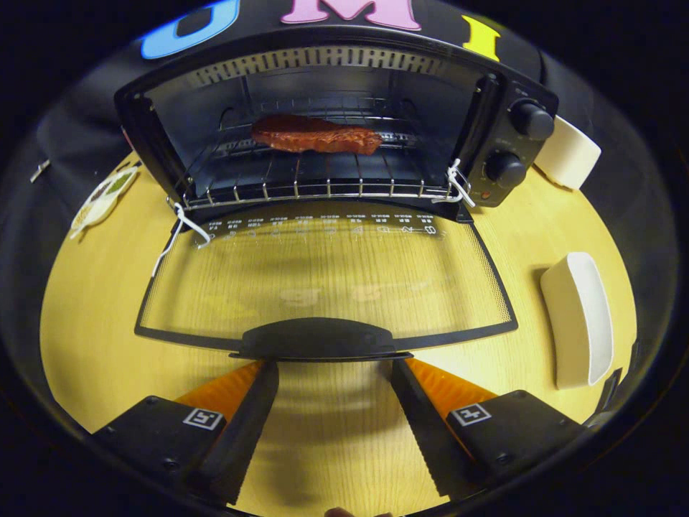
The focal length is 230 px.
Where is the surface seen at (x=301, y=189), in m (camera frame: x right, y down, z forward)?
(-0.033, -0.064, 0.179)

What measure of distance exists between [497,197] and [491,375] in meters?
0.182

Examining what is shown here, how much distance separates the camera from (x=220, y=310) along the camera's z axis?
6.31 inches

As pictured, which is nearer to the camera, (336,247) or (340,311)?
(340,311)

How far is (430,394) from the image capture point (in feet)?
0.291

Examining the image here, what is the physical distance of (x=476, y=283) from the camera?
176 millimetres

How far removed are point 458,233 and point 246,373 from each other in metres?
0.214

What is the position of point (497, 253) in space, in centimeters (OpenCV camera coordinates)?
(14.9, -0.7, 19.4)

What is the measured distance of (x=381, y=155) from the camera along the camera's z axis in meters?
0.240

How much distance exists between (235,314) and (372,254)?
0.394 ft

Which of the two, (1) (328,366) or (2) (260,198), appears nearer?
(1) (328,366)

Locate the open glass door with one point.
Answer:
(325, 281)

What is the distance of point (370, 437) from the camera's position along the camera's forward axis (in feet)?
0.370

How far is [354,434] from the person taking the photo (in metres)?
0.114

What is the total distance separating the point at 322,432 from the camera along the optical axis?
11.4 cm

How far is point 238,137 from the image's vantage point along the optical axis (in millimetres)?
216

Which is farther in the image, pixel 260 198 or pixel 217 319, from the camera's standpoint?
pixel 260 198

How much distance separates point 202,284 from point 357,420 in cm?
17.0
